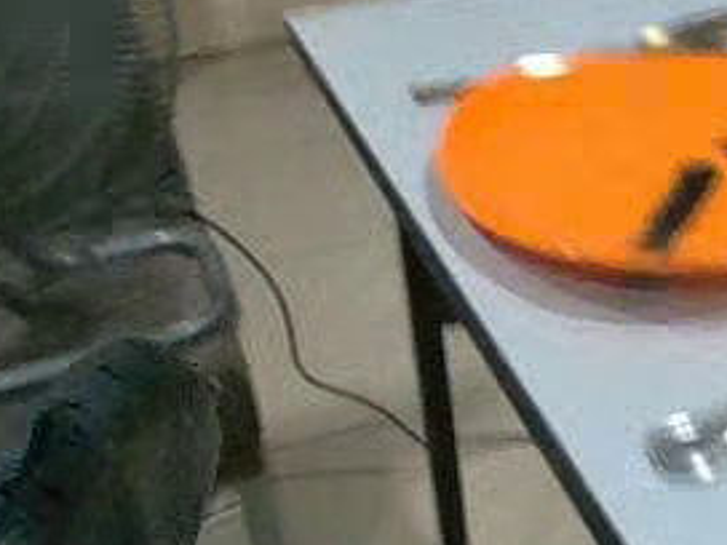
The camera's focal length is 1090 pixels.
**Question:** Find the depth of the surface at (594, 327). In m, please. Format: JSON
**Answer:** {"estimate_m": 0.356}

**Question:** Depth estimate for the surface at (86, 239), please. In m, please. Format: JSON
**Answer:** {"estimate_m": 1.015}

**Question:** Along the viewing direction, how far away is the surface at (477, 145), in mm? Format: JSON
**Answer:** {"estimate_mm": 476}

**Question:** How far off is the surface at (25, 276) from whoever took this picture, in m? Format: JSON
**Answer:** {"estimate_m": 1.018}

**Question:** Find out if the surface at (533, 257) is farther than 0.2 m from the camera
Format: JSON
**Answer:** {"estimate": true}

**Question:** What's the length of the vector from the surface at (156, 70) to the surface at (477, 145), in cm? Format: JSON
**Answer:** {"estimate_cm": 44.9}

